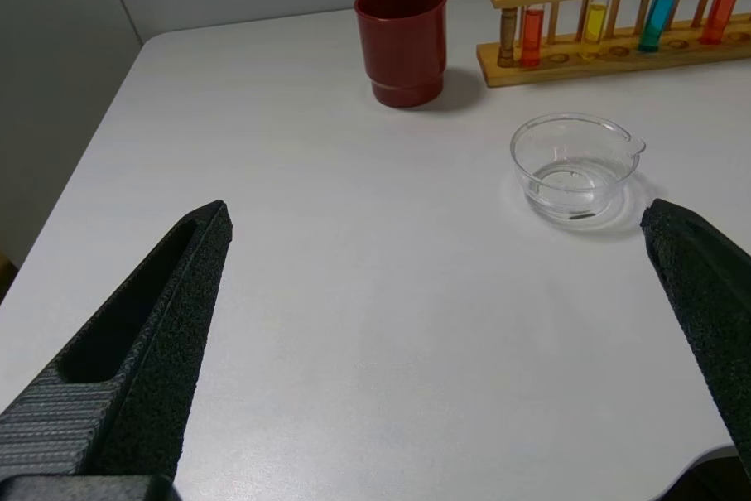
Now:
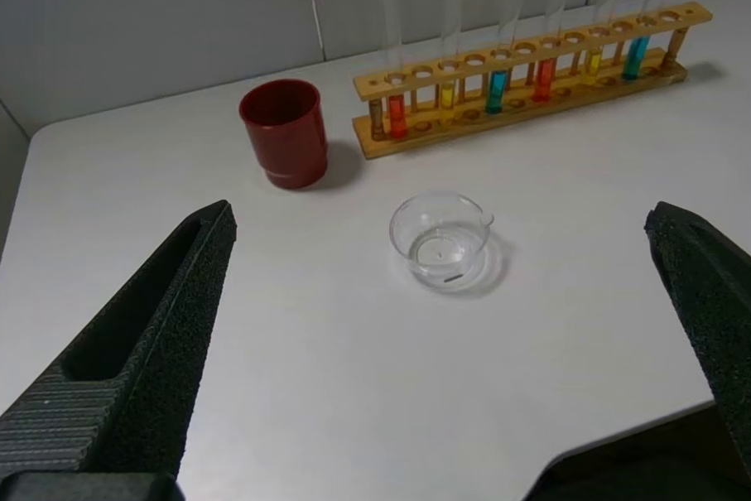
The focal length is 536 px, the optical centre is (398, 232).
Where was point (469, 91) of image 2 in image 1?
[619, 27]
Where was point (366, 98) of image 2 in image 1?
[499, 4]
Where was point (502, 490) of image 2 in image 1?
[628, 475]
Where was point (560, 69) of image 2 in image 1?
[738, 13]
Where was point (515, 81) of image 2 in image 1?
[679, 21]
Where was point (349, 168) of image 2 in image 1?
[468, 94]
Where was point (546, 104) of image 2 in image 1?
[717, 48]
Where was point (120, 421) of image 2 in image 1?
on the gripper
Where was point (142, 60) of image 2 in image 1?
out of view
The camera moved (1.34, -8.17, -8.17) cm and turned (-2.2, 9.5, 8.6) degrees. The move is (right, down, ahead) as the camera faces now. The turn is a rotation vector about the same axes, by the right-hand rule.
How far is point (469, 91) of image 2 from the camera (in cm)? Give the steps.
Match in image 1: (619, 27)
Lens distortion: small
Corrected for the turn = (619, 27) rotated by (2.2, -9.5, -8.6) degrees = (491, -10)
Shift in y = -10 - 91 = -101 px
Pixels from centre = -10 - 232 = -242 px
Depth = (focal length * move down - pixels from centre * move ahead) / shift = (536 * (-8.17) - (-242) * (-8.17)) / (-101) = (-4379.12 - 1977.14) / (-101) = -6356.26 / (-101) = 62.9 cm
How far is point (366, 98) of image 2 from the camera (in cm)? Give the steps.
Match in image 1: (499, 4)
Lens distortion: small
Corrected for the turn = (499, 4) rotated by (2.2, -9.5, -8.6) degrees = (373, -24)
Shift in y = -24 - 98 = -122 px
Pixels from centre = -24 - 232 = -256 px
Depth = (focal length * move down - pixels from centre * move ahead) / shift = (536 * (-8.17) - (-256) * (-8.17)) / (-122) = (-4379.12 - 2091.52) / (-122) = -6470.64 / (-122) = 53.0 cm
